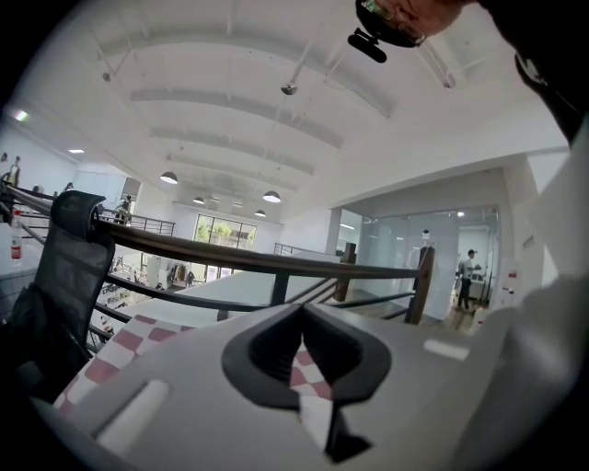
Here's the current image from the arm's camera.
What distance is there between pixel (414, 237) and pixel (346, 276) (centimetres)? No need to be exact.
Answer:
363
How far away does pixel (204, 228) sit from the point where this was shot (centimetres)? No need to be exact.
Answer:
485
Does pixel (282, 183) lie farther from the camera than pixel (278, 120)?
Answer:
Yes
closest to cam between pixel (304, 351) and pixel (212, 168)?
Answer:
pixel (304, 351)
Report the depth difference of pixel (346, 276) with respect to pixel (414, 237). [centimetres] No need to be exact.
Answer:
-229
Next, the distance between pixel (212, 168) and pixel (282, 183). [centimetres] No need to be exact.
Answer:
256
